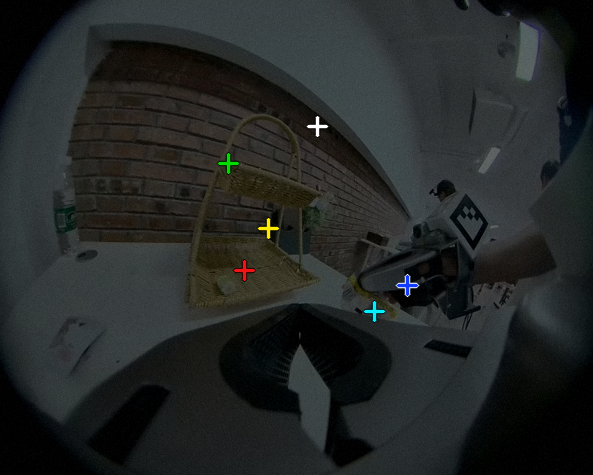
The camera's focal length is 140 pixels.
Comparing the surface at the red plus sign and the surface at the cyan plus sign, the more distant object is the surface at the red plus sign.
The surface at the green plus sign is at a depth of 13.4 cm.
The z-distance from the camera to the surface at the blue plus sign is 13.7 cm.
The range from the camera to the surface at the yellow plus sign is 69.0 cm.
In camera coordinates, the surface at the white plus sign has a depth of 66.1 cm.
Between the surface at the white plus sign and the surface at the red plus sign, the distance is 81.6 cm.
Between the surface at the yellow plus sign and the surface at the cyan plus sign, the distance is 60.7 cm.
